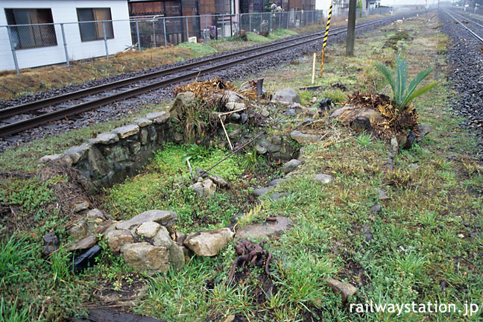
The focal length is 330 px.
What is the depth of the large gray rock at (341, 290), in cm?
291.0
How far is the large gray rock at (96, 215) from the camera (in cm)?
394.7
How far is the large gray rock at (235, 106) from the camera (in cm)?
696.9
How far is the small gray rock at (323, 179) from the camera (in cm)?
472.3
